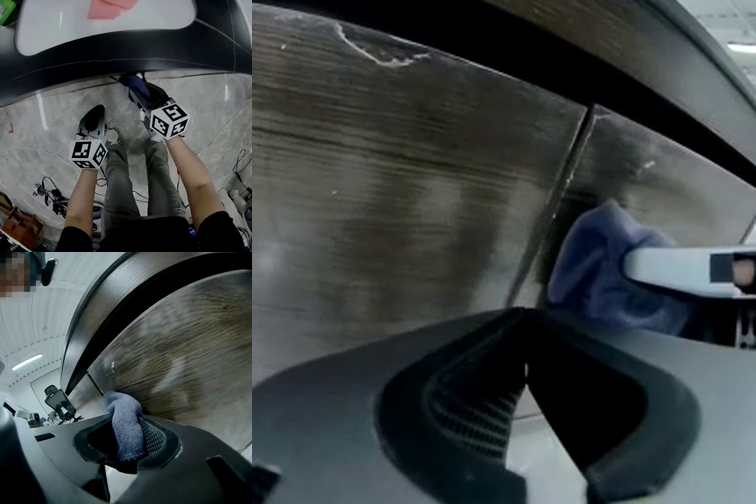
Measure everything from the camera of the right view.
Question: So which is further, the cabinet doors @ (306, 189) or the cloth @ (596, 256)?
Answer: the cloth

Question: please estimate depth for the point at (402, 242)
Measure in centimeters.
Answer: about 16.5 centimeters

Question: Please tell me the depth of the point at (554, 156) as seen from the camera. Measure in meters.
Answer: about 0.159 meters

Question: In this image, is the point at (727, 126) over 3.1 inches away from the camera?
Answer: yes

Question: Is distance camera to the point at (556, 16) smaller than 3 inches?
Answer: no

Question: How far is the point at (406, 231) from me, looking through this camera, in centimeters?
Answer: about 16.1 centimeters

